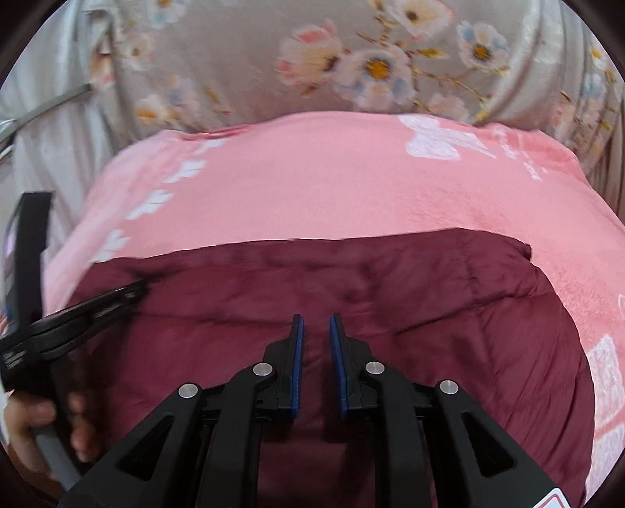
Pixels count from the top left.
Report the point-to-point distance between point (x=505, y=275) and the jacket near (x=430, y=305). Report lengths in centimetres. 6.0
Compare the depth of the jacket near (x=430, y=305) and point (x=341, y=178). Which is farther? point (x=341, y=178)
How far off is point (x=382, y=264) from the pink blanket near (x=332, y=188), in centimetres? 22.1
Is the pink blanket near (x=332, y=188) farther from the camera than point (x=382, y=264)? yes
How far is point (x=375, y=164) from me, looking through this camera, in centimetres? 37.9
What's the depth of point (x=470, y=217) in this frame, in centimetres? 24.6
What's the depth to point (x=505, y=275), in centimetres? 11.9
